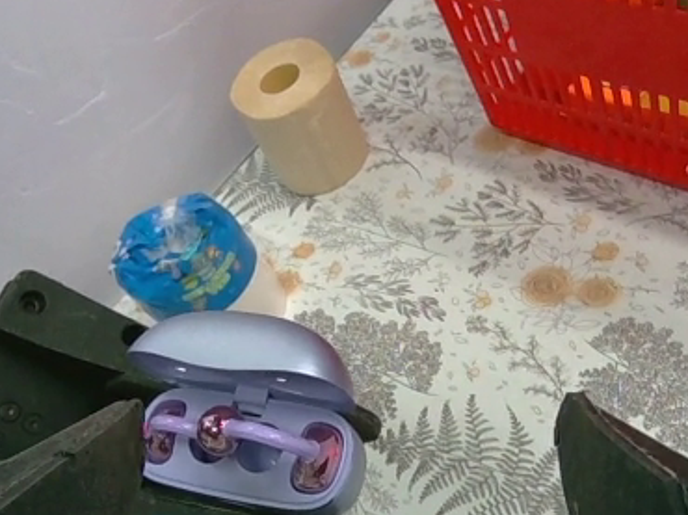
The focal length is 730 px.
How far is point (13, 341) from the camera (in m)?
0.223
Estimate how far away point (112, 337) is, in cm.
22.5
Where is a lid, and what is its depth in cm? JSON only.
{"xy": [211, 350], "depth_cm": 18.1}
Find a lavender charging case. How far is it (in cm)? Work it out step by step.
Location: (264, 365)
Endpoints: (234, 501), (260, 315)
Size in the image = sqrt((260 - 234)^2 + (501 - 315)^2) = 188 px
Actual size: about 4.8 cm
Distance = focal length * actual size / size in the image = 730 * 4.8 / 188 = 18.6 cm
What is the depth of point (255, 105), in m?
0.669
